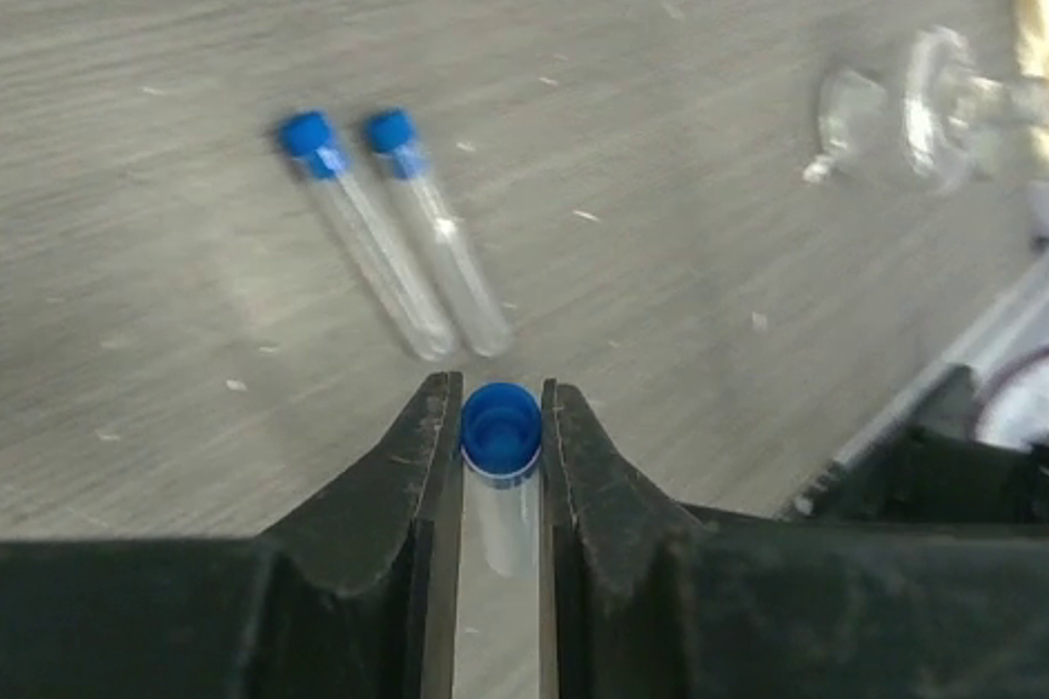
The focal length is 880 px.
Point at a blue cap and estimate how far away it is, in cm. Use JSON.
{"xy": [497, 415], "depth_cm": 13.9}
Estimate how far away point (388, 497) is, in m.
0.092
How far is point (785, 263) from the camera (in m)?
0.414
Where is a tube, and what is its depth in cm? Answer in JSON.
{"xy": [359, 221], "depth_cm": 25.4}
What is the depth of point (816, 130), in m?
0.425
